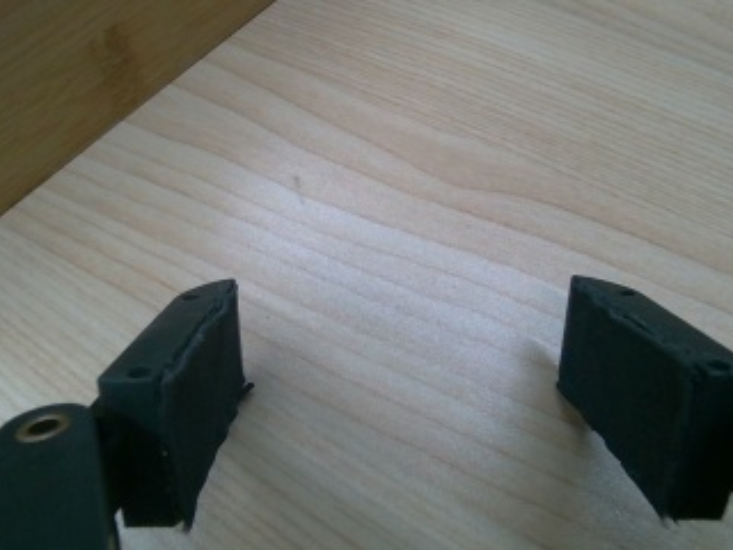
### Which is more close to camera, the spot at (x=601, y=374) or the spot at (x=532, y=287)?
spot at (x=601, y=374)

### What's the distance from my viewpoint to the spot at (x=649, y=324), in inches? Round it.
3

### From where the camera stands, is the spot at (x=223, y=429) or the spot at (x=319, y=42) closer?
spot at (x=223, y=429)

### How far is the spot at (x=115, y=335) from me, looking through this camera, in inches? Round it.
4

